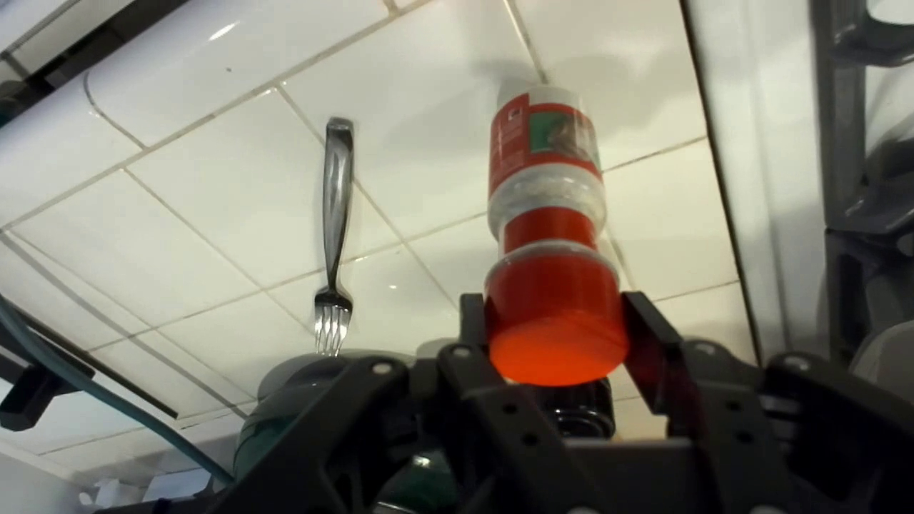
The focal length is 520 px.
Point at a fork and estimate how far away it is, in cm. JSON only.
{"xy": [337, 200], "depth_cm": 28.4}
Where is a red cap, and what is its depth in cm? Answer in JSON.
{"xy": [560, 307], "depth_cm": 14.5}
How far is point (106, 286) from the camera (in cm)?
36.3
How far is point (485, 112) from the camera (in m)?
0.247
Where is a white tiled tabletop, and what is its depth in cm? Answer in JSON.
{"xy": [207, 221], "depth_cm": 31.1}
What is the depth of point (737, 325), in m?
0.343
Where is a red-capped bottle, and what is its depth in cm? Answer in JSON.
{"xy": [546, 185], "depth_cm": 17.8}
